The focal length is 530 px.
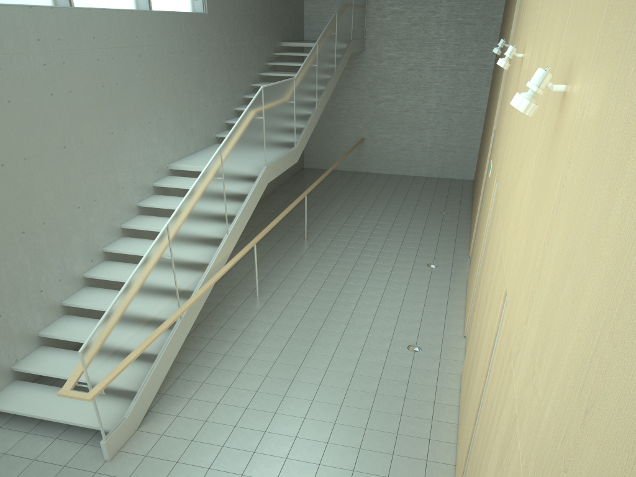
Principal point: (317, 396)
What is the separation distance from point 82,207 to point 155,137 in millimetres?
1989

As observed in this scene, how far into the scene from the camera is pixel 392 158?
46.7ft

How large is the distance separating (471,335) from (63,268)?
15.5ft

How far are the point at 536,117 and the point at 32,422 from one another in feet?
16.9

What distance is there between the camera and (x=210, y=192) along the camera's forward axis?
241 inches

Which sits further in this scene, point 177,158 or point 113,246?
point 177,158

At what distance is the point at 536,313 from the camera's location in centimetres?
214

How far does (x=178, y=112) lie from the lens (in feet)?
26.4

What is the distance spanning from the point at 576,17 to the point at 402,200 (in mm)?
10468

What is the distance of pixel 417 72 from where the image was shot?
1302 centimetres

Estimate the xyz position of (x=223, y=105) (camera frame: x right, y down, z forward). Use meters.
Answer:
(-1.69, -5.24, 9.50)

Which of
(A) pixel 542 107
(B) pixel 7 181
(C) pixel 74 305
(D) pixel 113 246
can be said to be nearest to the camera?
(A) pixel 542 107

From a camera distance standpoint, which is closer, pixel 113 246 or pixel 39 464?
pixel 39 464

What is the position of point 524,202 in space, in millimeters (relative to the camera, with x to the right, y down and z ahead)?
(1202, -1127, 3070)

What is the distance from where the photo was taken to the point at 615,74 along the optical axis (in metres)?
1.52

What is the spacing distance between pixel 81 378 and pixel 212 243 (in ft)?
7.33

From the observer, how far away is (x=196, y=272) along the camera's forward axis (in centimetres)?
609

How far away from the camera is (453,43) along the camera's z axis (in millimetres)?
12516

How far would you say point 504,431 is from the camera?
2486 millimetres

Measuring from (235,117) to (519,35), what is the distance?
230 inches

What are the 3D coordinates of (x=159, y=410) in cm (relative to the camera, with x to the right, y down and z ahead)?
(-167, 15, 557)

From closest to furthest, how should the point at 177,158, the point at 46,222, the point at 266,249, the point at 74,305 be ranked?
the point at 46,222, the point at 74,305, the point at 177,158, the point at 266,249

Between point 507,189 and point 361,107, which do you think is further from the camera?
point 361,107
